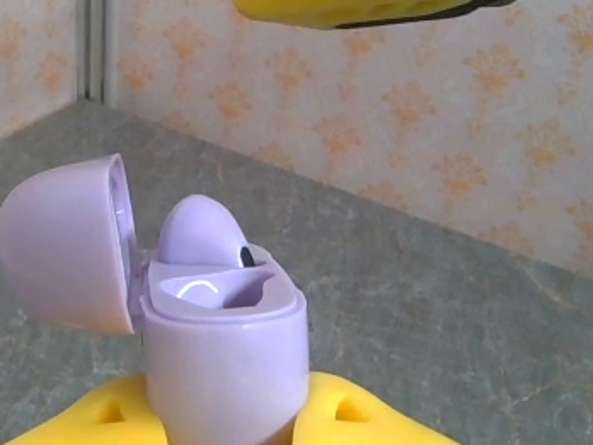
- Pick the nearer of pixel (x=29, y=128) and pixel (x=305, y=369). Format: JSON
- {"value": "pixel (x=305, y=369)"}
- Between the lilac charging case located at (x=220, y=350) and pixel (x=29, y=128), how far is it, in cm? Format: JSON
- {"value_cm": 75.1}
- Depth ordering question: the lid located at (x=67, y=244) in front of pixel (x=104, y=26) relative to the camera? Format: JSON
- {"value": true}
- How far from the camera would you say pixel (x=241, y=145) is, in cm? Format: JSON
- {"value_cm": 84.0}
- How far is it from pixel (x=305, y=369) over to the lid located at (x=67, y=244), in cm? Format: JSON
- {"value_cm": 3.1}
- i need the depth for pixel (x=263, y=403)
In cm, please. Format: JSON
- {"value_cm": 7.5}
